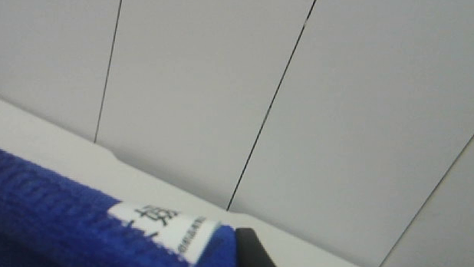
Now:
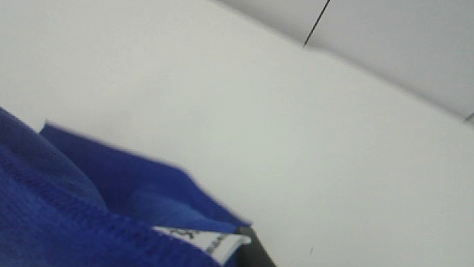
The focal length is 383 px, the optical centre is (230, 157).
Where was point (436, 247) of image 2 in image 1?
out of view
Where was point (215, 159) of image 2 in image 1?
out of view
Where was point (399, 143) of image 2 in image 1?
out of view
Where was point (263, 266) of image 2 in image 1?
on the gripper
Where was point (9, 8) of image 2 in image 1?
out of view
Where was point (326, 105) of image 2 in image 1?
hidden
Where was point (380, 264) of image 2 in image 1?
out of view
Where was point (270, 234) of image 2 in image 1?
out of view
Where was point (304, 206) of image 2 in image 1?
out of view
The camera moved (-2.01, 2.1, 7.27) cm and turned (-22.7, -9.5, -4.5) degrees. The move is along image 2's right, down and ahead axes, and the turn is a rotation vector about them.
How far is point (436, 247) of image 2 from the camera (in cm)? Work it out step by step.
Same point in image 1: out of view, so can't triangulate
Depth by eye ≈ 63.3 cm
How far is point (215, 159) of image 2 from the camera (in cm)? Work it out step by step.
Same point in image 1: out of view, so can't triangulate
Depth by eye ≈ 60.7 cm
